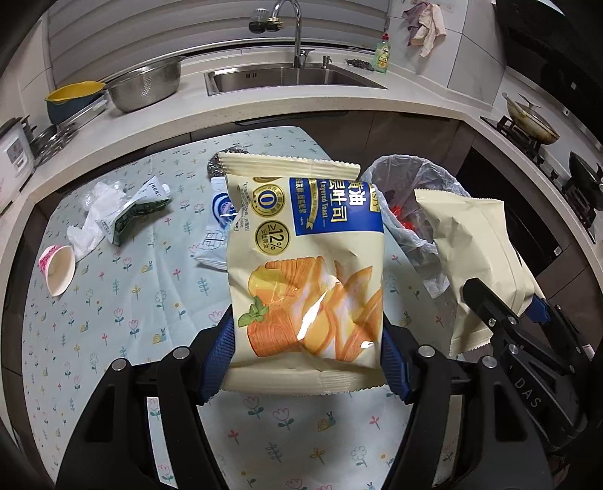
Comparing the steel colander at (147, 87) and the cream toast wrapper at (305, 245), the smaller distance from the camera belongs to the cream toast wrapper.
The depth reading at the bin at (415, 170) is 45.5 centimetres.
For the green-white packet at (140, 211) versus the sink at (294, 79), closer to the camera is the green-white packet.
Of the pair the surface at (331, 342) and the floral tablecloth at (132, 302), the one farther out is the floral tablecloth at (132, 302).
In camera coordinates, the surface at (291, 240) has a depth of 9.8 centimetres.
